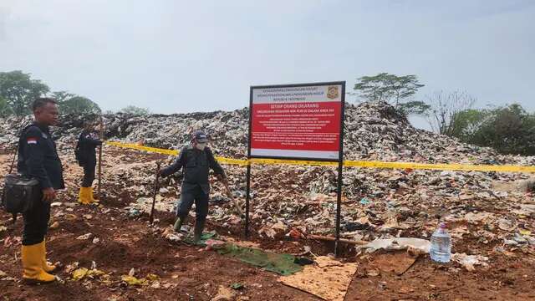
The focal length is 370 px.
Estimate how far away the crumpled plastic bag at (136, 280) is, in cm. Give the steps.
Edges: (121, 279), (147, 283)
Real size ≈ 28.4 cm
Size in the image = √((147 - 121)² + (283 - 279)²) = 26 px
Distance = focal length × real size / size in the image = 370 × 28.4 / 26 = 404.2 cm
